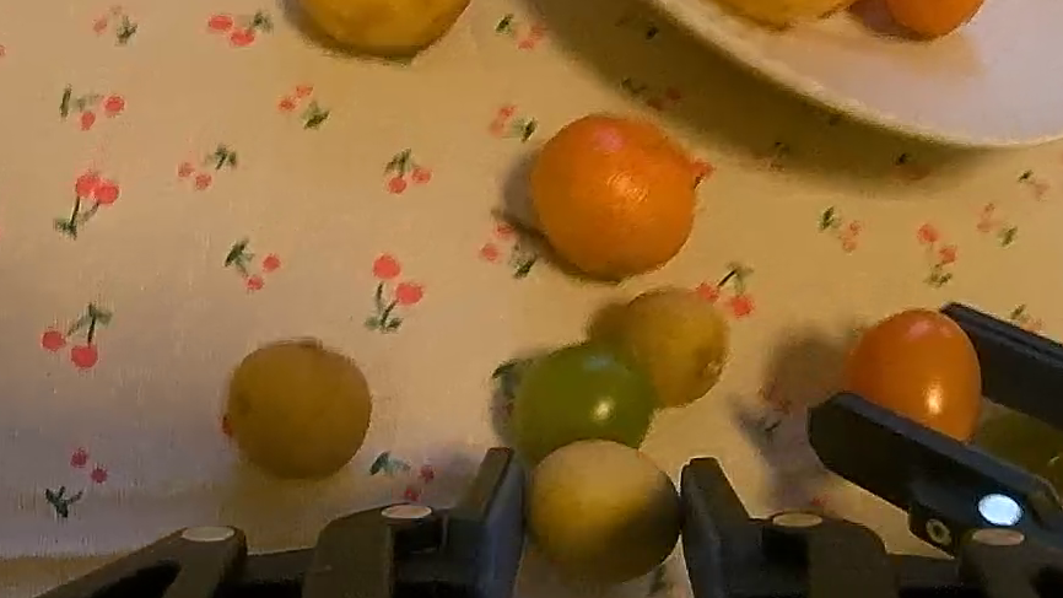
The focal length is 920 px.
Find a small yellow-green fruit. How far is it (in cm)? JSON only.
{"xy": [602, 510], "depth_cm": 13.2}
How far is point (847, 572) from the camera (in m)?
0.088
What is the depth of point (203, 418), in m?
0.173
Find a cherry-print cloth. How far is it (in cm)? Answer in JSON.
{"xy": [12, 188], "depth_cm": 18.5}
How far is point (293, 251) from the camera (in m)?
0.200
